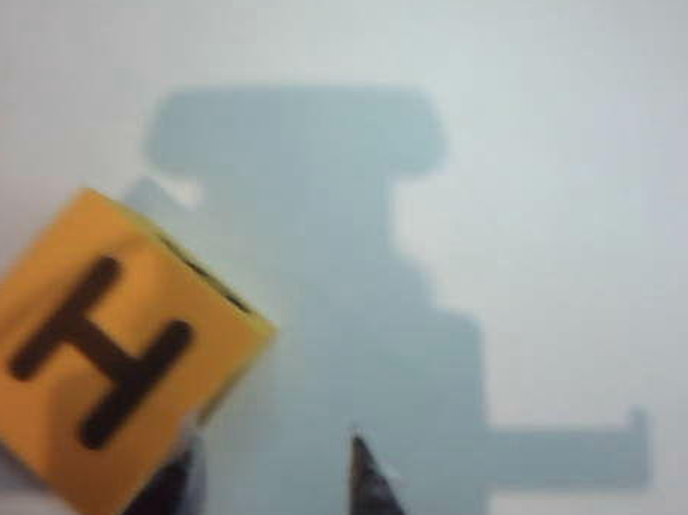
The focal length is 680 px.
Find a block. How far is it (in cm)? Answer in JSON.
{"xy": [107, 338], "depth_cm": 14.3}
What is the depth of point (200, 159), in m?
0.199
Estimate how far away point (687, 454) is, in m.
0.185
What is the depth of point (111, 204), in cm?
15.0
